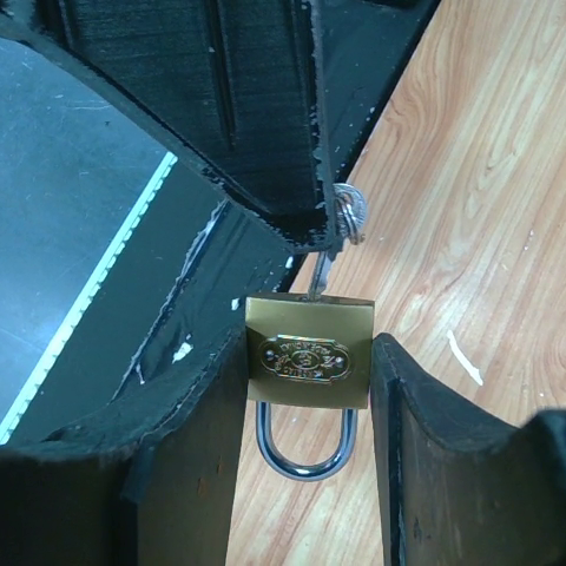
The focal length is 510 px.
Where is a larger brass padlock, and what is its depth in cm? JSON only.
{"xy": [308, 335], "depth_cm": 14.0}
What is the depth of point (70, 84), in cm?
41.7
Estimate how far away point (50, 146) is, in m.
0.398
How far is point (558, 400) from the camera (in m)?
0.258
